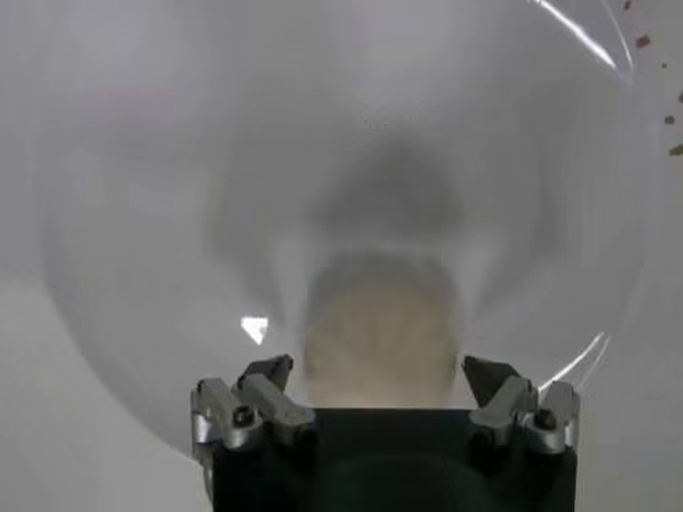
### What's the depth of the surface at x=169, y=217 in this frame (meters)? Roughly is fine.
Approx. 0.25 meters.

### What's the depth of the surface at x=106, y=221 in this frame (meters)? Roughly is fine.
Approx. 0.24 meters.

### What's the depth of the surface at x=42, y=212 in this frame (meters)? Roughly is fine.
Approx. 0.23 meters.

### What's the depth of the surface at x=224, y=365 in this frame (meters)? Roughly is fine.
Approx. 0.26 meters.

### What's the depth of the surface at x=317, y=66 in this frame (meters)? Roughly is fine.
Approx. 0.25 meters.

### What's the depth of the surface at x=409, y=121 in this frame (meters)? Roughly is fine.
Approx. 0.25 meters.

